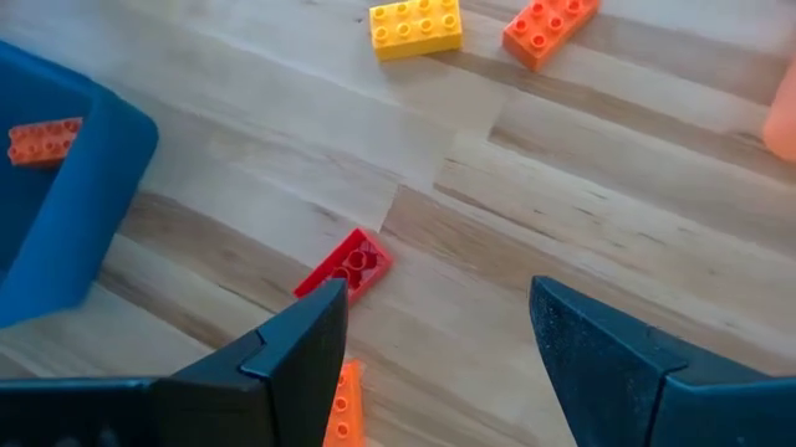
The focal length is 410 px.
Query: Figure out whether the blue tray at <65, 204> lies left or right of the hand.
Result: left
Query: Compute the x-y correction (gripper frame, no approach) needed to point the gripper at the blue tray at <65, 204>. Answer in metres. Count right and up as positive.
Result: [-0.245, -0.027]
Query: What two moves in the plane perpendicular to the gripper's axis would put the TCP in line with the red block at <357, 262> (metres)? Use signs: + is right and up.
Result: [-0.045, -0.066]
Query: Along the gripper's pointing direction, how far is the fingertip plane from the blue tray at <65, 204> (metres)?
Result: 0.164
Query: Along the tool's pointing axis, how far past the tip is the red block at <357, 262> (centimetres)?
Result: 15.5
